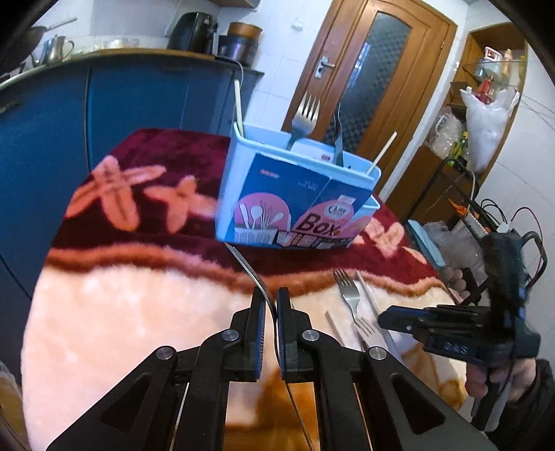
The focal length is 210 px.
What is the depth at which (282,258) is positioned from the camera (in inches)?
9.01

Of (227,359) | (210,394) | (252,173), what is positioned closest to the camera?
(210,394)

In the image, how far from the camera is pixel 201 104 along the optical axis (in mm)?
836

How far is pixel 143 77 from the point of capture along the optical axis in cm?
43.5

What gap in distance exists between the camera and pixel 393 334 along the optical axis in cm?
19.7

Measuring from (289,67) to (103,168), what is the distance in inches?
56.14

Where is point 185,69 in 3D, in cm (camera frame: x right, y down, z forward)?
(-33.5, -64.2, 58.3)

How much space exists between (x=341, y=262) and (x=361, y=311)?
0.228ft

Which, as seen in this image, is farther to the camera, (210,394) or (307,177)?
(307,177)

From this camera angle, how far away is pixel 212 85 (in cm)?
82.0

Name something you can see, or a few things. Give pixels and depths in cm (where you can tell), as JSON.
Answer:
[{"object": "fork", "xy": [248, 269]}, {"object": "blanket", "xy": [121, 312], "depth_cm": 13.1}, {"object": "box", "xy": [295, 194], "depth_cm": 18.2}]

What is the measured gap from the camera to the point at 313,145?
0.749ft

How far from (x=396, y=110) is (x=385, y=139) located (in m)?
0.239

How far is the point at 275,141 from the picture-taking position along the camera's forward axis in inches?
8.48

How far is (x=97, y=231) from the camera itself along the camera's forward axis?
17.3 centimetres

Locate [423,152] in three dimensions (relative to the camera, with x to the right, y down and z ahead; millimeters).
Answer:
(942, -531, 1018)

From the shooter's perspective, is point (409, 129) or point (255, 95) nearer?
point (409, 129)

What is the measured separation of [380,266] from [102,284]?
0.330 meters
